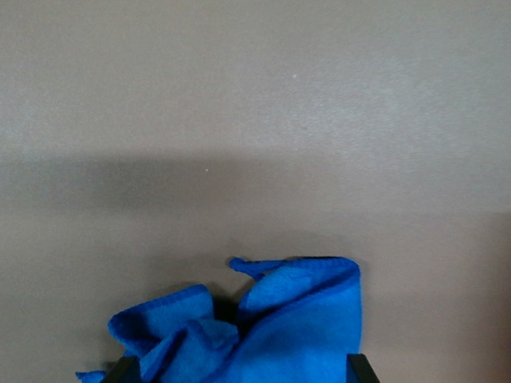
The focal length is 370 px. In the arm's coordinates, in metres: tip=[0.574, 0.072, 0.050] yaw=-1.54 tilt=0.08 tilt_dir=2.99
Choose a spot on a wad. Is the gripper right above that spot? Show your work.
Wad: pixel (246, 371)
Spot straight below the gripper: (248, 318)
Error right in the picture ≈ -0.001 m
Error up in the picture ≈ -0.023 m
Picture right, in the arm's axes = (cos(yaw), sin(yaw)) = (cos(-1.54), sin(-1.54)) = (0.031, -1.000)
Picture up, in the arm's axes = (-sin(yaw), cos(yaw)) = (1.000, 0.031)
Move = error right × picture right + error up × picture up = -0.001 × (0.031, -1.000) + (-0.023) × (1.000, 0.031) = (-0.023, 0.000) m
Target = tip + move = (0.574, 0.072) + (-0.023, 0.000) = (0.551, 0.072) m
Distance to move = √((-0.023)² + 0.000²) = 0.023 m
Lined up (within 0.02 m)? 0.023 ≥ 0.02, so no
